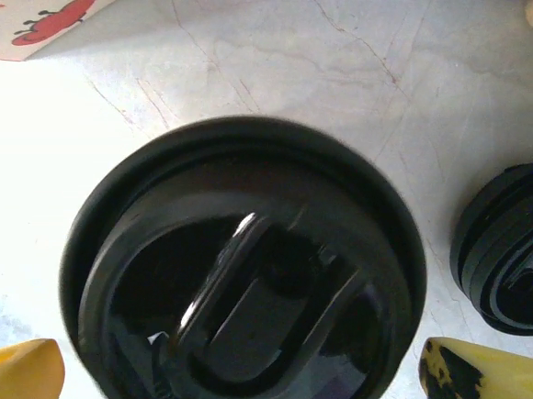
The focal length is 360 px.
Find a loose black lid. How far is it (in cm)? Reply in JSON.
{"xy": [497, 252], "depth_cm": 16.0}
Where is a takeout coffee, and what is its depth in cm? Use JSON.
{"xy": [249, 284], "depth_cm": 8.4}
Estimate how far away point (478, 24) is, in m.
0.17
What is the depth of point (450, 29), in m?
0.17
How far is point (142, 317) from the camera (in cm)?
8.7
